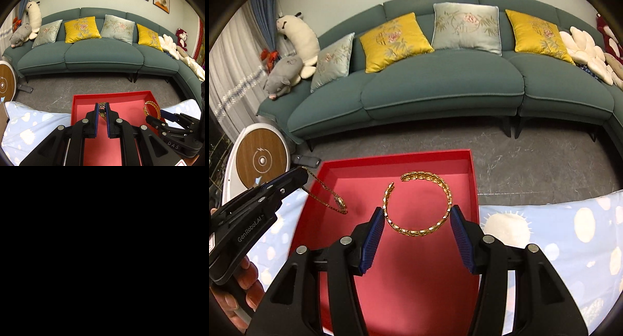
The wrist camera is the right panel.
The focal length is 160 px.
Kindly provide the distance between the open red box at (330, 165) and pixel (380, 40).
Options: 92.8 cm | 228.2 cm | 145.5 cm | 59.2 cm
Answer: 92.8 cm
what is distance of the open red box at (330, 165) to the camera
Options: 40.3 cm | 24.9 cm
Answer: 24.9 cm
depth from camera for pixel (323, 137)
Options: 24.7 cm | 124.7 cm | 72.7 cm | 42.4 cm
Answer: 124.7 cm
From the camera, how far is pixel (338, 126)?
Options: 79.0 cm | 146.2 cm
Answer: 79.0 cm
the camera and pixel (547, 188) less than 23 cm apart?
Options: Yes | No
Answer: No
